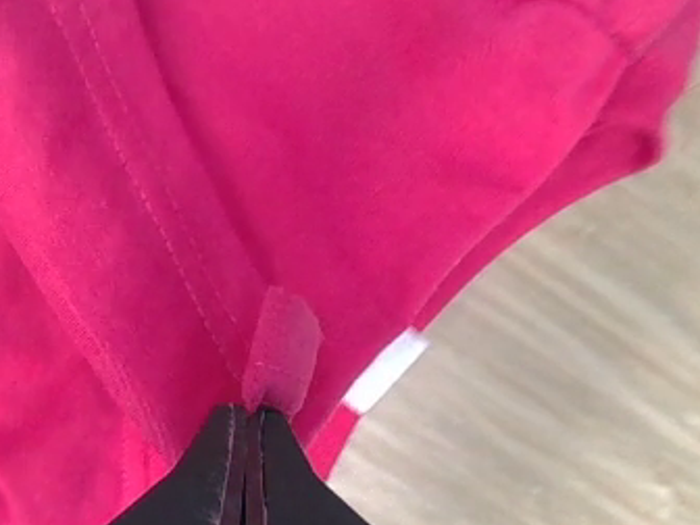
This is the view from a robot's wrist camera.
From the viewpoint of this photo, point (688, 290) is 25.0 cm away.
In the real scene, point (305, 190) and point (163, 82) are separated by 4.6 cm, point to point.
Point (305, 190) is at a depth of 22.0 cm.
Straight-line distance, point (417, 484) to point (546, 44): 12.7 cm.
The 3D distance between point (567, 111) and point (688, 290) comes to 7.6 cm.
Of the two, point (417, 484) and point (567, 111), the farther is point (417, 484).
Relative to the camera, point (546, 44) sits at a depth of 21.4 cm.
